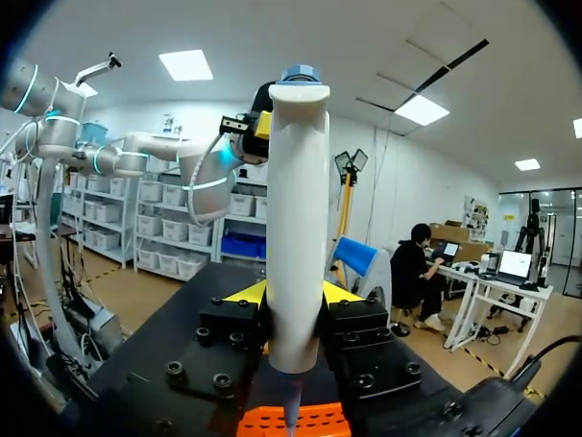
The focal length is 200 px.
less depth (point 233,263 vs point 455,164): point 233,263
camera range to point 351,177 (meters): 2.1
depth at point 407,223 (meters): 3.0
point 127,240 distance from point 233,263 (meters): 1.6
camera-to-point 384,242 distance (meters): 2.9
sensor-to-point 127,240 distance (meters): 2.2
point 384,242 to point 407,223 straight line (meters): 0.6
point 456,292 depth estimate (meters): 2.3
